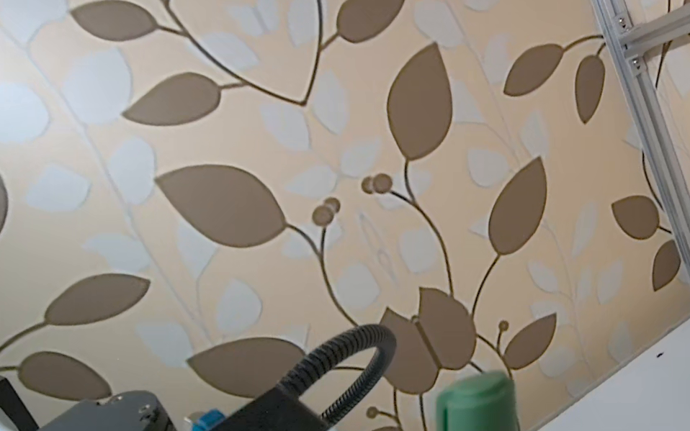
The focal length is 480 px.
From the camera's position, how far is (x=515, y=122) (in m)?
0.705

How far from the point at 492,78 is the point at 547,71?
91mm

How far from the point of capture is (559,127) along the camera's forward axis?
70.8 centimetres

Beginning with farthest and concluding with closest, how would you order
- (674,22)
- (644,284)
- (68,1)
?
(644,284) → (68,1) → (674,22)

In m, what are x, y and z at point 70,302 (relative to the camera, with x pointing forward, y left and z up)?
(0.702, 0.316, -0.103)

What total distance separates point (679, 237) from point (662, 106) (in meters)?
0.216

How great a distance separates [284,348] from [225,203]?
19.9 centimetres

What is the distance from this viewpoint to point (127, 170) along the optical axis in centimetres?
69.5

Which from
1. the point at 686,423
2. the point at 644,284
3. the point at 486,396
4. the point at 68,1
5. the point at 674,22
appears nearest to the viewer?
the point at 486,396

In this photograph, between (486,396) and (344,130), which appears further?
(344,130)

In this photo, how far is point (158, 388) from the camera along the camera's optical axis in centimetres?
71.0

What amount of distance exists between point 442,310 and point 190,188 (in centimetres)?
37.1

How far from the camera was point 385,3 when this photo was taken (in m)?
0.691

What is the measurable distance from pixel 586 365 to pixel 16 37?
863mm

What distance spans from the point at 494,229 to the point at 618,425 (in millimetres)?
315

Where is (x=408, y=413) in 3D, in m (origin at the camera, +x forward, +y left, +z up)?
(0.724, -0.098, -0.283)

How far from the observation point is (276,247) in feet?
2.307

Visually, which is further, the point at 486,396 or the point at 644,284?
the point at 644,284

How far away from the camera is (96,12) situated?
68.3cm

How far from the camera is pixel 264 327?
0.710m

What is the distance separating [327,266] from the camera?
2.319ft

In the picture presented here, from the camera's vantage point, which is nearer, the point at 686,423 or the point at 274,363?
the point at 686,423

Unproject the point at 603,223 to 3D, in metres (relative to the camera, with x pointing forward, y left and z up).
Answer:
(0.718, -0.423, -0.010)
